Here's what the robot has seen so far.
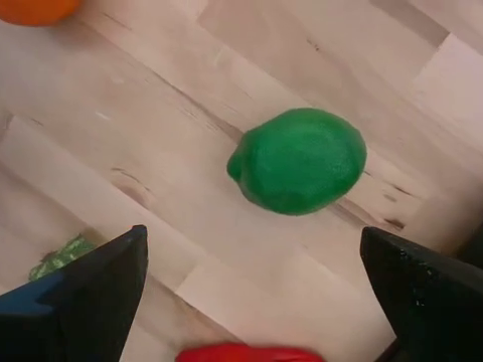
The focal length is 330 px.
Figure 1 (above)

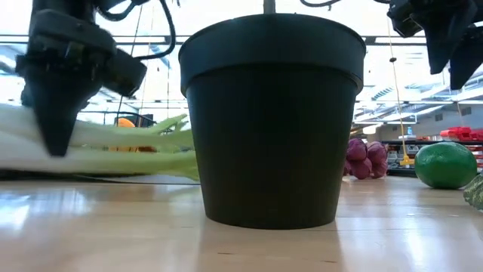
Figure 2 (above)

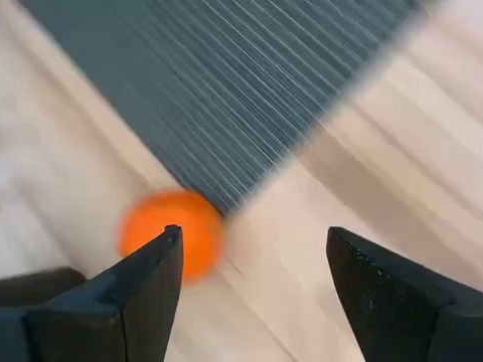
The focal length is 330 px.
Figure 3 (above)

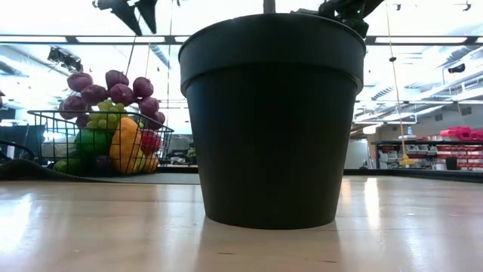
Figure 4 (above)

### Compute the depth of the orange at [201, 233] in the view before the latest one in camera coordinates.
Roughly 212 millimetres from the viewpoint.

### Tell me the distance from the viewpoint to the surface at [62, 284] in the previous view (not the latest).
309 millimetres, roughly.

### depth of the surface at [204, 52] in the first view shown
Around 242 millimetres.

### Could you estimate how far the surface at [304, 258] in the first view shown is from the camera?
It's about 261 millimetres away.

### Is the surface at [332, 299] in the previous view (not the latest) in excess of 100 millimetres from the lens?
yep

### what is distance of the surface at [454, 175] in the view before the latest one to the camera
It's roughly 196 millimetres from the lens.

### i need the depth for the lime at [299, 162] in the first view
191 millimetres from the camera.

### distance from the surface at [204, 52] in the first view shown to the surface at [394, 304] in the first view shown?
Roughly 212 millimetres in a straight line.

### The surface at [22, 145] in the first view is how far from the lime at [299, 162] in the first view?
Best guess: 226 millimetres.

